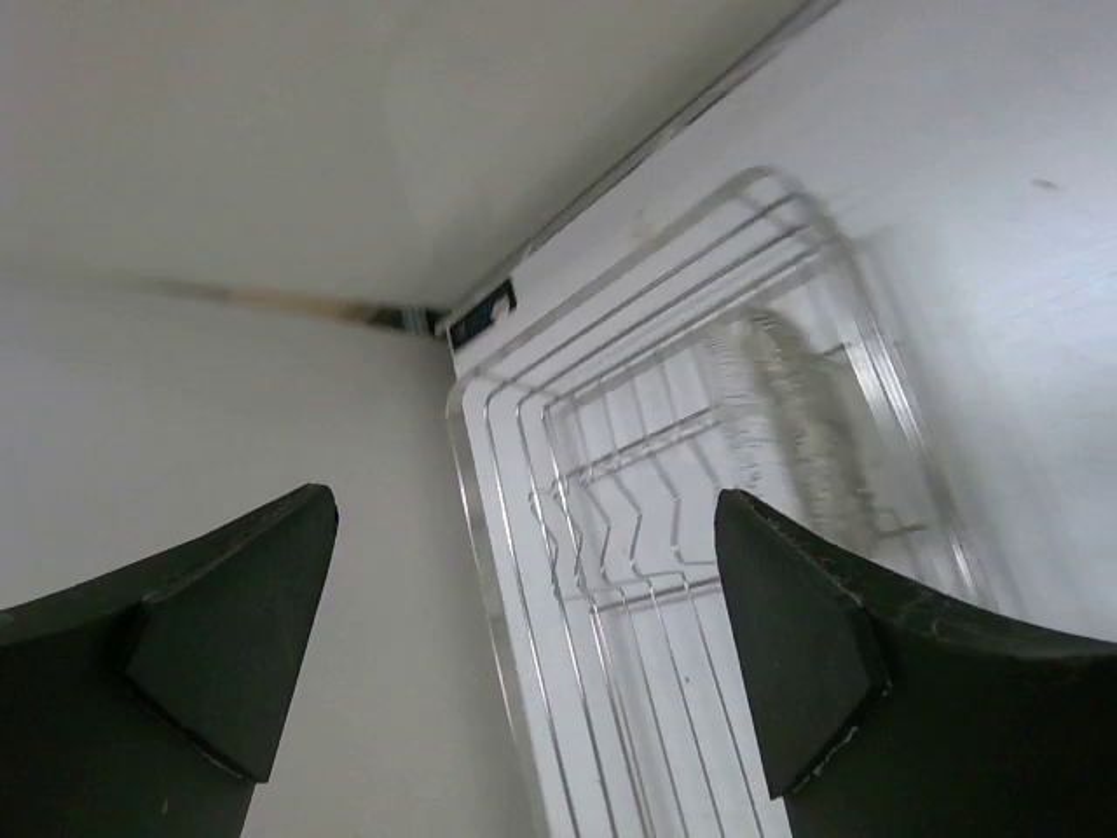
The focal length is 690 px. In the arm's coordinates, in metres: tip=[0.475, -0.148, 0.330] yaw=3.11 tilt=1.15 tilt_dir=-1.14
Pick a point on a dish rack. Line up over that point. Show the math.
Dish rack: pixel (603, 428)
Spot straight below the gripper: (950, 489)
Offset right in the picture ≈ -0.254 m
Offset up in the picture ≈ 0.047 m
Picture right, in the arm's axes = (cos(yaw), sin(yaw)) = (cos(3.11), sin(3.11)) = (-1.000, 0.032)
Picture up, in the arm's axes = (-sin(yaw), cos(yaw)) = (-0.032, -1.000)
Move = offset right × picture right + offset up × picture up = -0.254 × (-1.000, 0.032) + 0.047 × (-0.032, -1.000) = (0.252, -0.055) m
New position = tip + move = (0.475, -0.148) + (0.252, -0.055) = (0.727, -0.203) m
Distance to move = √(0.252² + (-0.055)²) = 0.258 m
Lined up already (within 0.02 m)? 0.258 ≥ 0.02, so no
